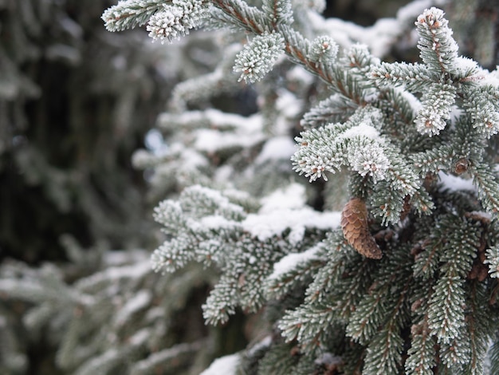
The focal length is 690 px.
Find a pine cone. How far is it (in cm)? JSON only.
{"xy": [359, 229], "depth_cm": 77.9}
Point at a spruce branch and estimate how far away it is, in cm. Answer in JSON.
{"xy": [437, 41], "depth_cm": 74.5}
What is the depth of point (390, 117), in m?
0.883
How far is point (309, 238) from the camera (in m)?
0.978
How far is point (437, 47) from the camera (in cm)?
74.9
